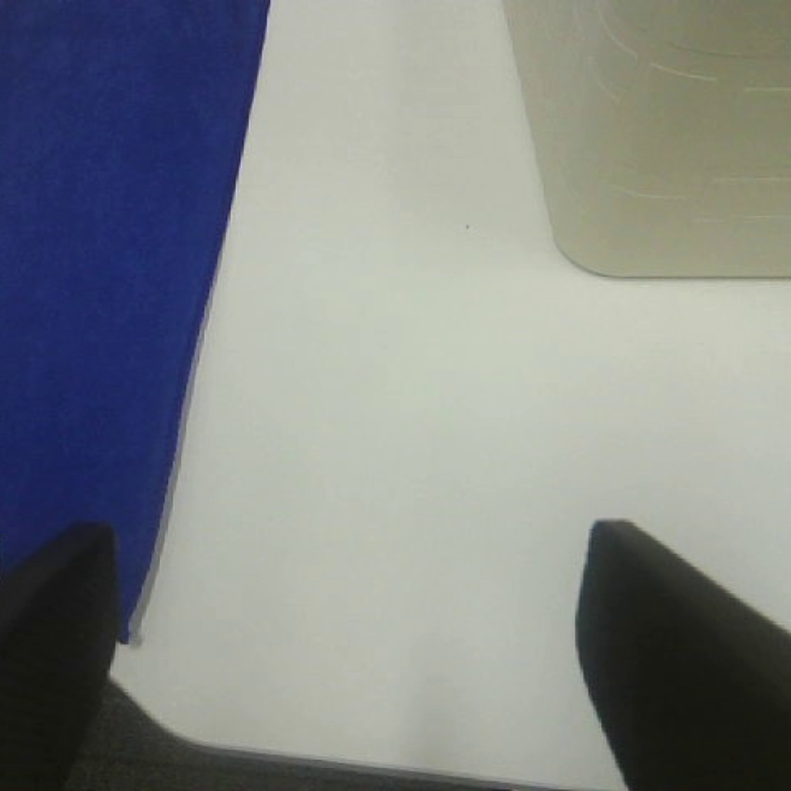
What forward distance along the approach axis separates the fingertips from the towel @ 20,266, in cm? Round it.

33 centimetres

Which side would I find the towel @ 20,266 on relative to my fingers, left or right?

left

